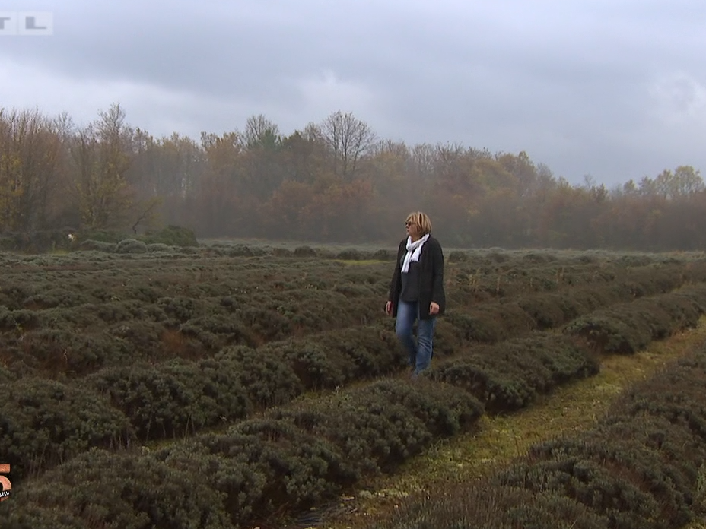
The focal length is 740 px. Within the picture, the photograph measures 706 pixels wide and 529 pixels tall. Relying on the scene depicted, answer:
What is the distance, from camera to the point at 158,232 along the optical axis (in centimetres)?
5601

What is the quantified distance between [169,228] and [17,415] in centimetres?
5183

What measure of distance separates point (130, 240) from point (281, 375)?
136 ft

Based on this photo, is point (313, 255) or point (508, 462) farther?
point (313, 255)

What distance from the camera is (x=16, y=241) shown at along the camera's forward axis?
4791 centimetres

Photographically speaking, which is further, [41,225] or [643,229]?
[643,229]

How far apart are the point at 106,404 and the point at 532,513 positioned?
4.21 m

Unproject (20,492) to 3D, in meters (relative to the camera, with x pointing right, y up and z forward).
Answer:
(-1.96, -1.35, 4.45)

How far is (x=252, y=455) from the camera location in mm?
5593

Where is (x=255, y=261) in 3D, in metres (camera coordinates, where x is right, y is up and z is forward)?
(-4.74, 0.16, 36.23)

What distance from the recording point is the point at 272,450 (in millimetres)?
5623

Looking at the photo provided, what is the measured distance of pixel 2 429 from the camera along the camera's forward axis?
5.95 meters

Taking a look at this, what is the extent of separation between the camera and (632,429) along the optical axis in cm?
671

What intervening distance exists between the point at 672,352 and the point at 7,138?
4773 centimetres

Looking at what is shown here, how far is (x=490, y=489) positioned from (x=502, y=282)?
58.6 feet

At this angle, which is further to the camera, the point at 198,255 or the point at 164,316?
the point at 198,255

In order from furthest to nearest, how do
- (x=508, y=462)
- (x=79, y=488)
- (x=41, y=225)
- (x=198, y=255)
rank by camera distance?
1. (x=41, y=225)
2. (x=198, y=255)
3. (x=508, y=462)
4. (x=79, y=488)

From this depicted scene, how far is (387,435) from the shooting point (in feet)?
21.7

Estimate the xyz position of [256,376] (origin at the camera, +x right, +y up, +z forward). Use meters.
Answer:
(-1.12, -1.31, 8.68)

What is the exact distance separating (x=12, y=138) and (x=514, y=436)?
50.4 m

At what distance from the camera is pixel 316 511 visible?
5.50 metres

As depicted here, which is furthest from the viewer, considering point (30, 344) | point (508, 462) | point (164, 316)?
point (164, 316)

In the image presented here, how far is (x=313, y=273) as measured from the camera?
25462 mm
